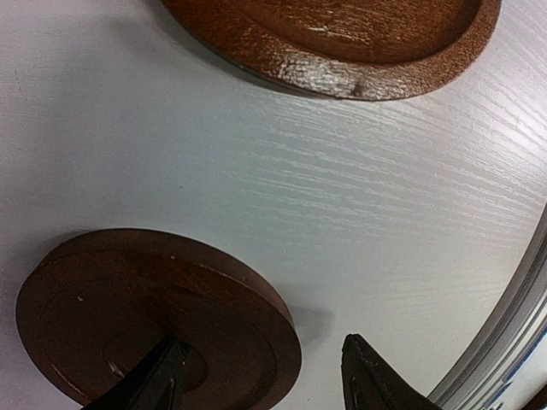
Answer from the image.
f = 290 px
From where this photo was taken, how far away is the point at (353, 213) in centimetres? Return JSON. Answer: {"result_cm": 8.4}
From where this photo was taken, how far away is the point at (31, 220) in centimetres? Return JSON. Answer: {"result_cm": 7.0}
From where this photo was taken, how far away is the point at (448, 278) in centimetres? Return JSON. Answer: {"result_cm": 10.5}
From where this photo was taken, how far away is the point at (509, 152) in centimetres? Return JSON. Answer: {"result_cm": 8.7}
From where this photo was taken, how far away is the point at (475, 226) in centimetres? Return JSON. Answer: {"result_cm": 9.7}
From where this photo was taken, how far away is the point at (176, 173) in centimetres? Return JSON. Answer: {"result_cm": 7.2}
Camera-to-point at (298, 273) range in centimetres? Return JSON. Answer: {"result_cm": 9.0}
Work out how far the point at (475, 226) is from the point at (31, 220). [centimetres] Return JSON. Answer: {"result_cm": 16.0}
